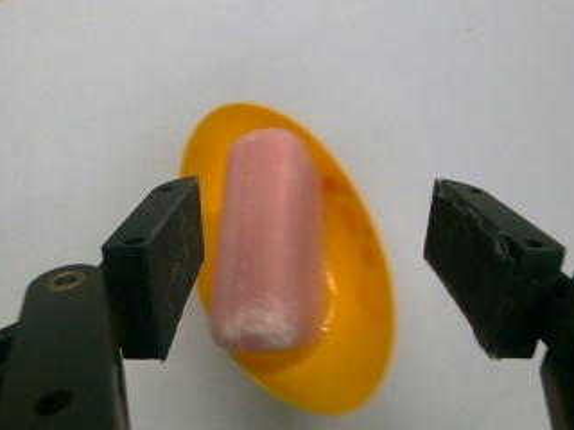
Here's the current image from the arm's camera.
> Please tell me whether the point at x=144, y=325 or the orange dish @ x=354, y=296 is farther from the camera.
I think the orange dish @ x=354, y=296.
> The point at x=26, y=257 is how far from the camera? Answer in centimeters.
The camera is 19.1 centimeters from the point at x=26, y=257.
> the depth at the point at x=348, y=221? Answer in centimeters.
Close to 17.2 centimeters.
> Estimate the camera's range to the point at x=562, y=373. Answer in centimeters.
It's 6.8 centimeters away.
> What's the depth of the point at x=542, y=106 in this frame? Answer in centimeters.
Maybe 25.3 centimeters.
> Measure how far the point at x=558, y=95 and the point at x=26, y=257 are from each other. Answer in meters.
About 0.333 meters apart.
